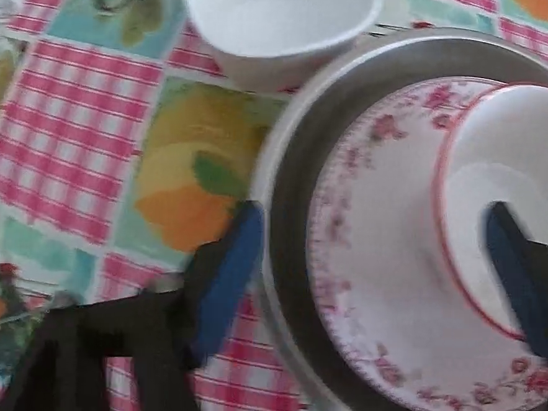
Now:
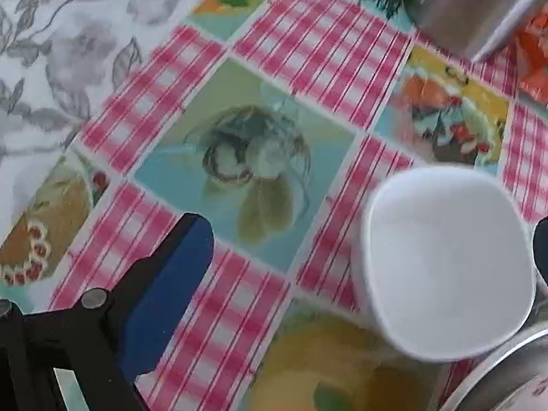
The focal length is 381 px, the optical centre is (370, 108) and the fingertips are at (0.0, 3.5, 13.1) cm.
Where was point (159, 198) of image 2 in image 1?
[63, 40]
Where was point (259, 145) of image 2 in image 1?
out of view
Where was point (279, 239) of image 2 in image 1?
[154, 37]
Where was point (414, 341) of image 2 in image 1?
[252, 46]
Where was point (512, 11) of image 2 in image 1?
out of view
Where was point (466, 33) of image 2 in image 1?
out of view
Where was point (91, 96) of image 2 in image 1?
[15, 1]
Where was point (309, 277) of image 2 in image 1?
[180, 58]
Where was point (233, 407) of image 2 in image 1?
[123, 191]
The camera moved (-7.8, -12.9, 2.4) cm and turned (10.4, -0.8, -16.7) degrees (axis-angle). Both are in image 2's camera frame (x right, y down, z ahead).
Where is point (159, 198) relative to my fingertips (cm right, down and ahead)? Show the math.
Same point in image 1: (63, 40)
Lens distortion: too large to triangulate
Depth by eye ≈ 20.2 cm
Right of the camera ≈ -12.9 cm
Down from the camera ≈ 5.5 cm
Offset = (right, down, depth) − fingertips = (-12.9, 5.5, 20.2) − (0.0, 3.5, 13.1) = (-12.9, 2.0, 7.1) cm
Between the fingers? no
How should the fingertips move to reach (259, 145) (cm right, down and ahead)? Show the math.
Same point in image 1: out of view, so can't triangulate
Depth by eye ≈ 24.6 cm
Right of the camera ≈ -7.5 cm
Down from the camera ≈ 2.5 cm
Offset = (right, down, depth) − fingertips = (-7.5, 2.5, 24.6) − (0.0, 3.5, 13.1) = (-7.5, -1.0, 11.5) cm
Between the fingers? no
